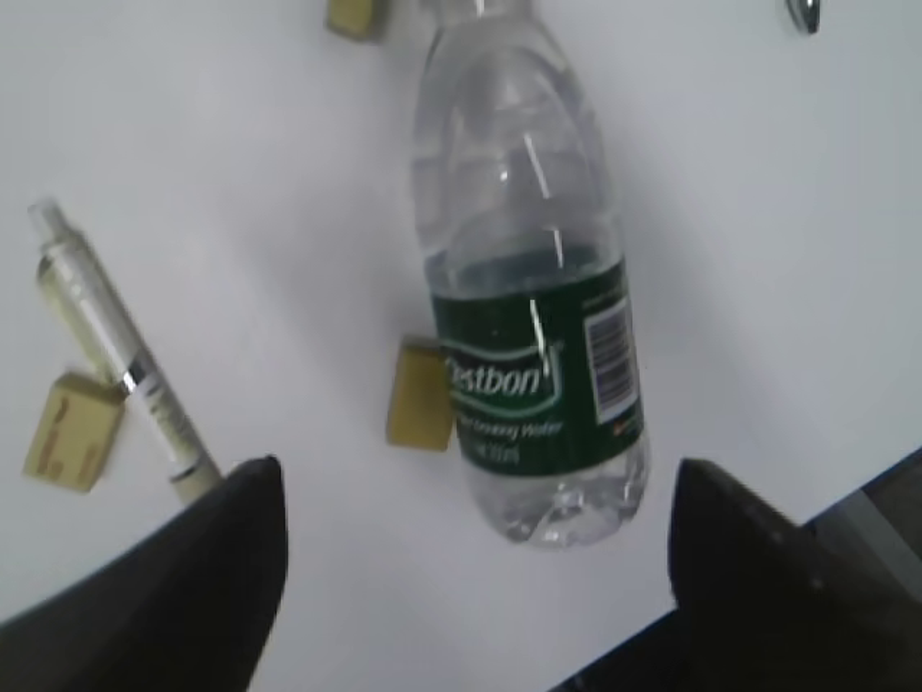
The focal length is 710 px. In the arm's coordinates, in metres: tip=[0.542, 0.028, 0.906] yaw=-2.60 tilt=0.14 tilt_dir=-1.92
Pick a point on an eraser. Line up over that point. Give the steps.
Eraser: pixel (68, 453)
Where the gripper would land: (437, 348)
Error right in the image: about -0.116 m
Error up in the image: about -0.040 m
Image right, in the arm's axes = (cos(yaw), sin(yaw)) = (cos(-2.60), sin(-2.60)) = (-0.857, -0.516)
Image up, in the arm's axes = (-sin(yaw), cos(yaw)) = (0.516, -0.857)
Move = error right * image right + error up * image up = -0.116 * (-0.857, -0.516) + (-0.040) * (0.516, -0.857) = (0.079, 0.094) m
New position = tip + move = (0.542, 0.028) + (0.079, 0.094) = (0.621, 0.122) m
Distance to move = sqrt(0.079^2 + 0.094^2) = 0.123 m
Lined up to begin with (within 0.02 m)? 0.123 >= 0.02, so no
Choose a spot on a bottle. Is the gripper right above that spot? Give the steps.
Bottle: pixel (520, 241)
Where the gripper would land: (437, 348)
Error right in the image: about 0.021 m
Error up in the image: about 0.033 m
Image right, in the arm's axes = (cos(yaw), sin(yaw)) = (cos(-2.60), sin(-2.60)) = (-0.857, -0.516)
Image up, in the arm's axes = (-sin(yaw), cos(yaw)) = (0.516, -0.857)
Move = error right * image right + error up * image up = 0.021 * (-0.857, -0.516) + 0.033 * (0.516, -0.857) = (-0.001, -0.039) m
New position = tip + move = (0.542, 0.028) + (-0.001, -0.039) = (0.541, -0.011) m
Distance to move = sqrt((-0.001)^2 + (-0.039)^2) = 0.039 m
Lined up (within 0.02 m)? 0.039 >= 0.02, so no
